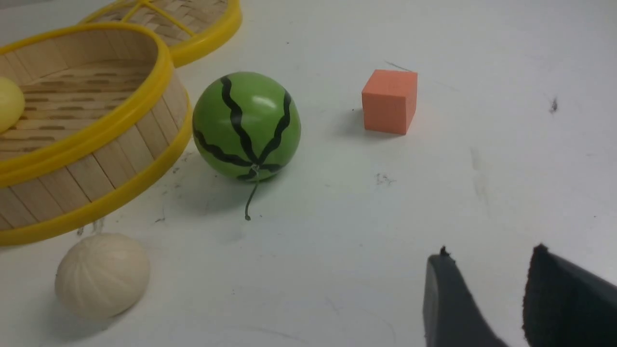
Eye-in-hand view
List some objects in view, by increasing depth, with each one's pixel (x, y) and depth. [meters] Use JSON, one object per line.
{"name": "beige round ball", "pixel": [102, 275], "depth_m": 0.247}
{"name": "green toy watermelon", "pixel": [246, 125], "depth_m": 0.284}
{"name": "orange cube block", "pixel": [389, 97], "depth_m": 0.326}
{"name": "yellow round object", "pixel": [12, 99], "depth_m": 0.376}
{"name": "bamboo steamer basket", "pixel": [107, 113], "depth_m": 0.380}
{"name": "bamboo steamer basket", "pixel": [192, 30], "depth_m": 0.503}

